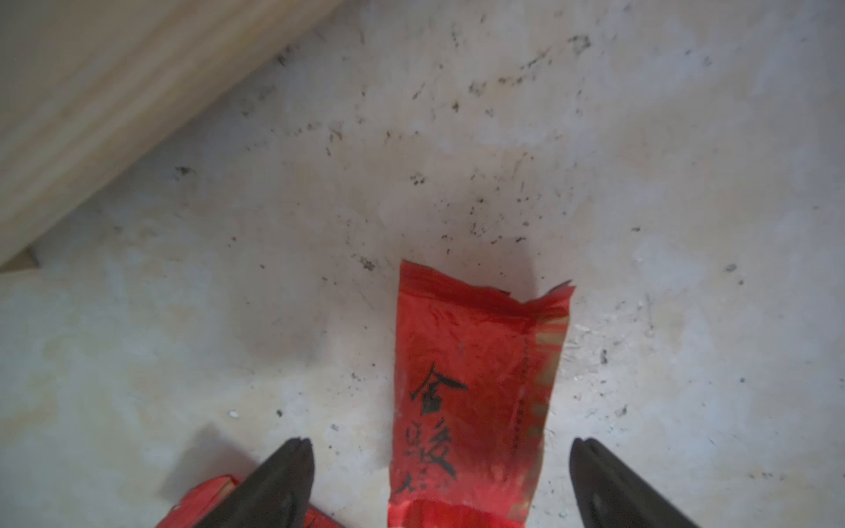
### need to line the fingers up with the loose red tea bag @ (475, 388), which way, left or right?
right

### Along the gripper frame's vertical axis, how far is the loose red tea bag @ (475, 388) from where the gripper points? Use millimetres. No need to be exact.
27 up

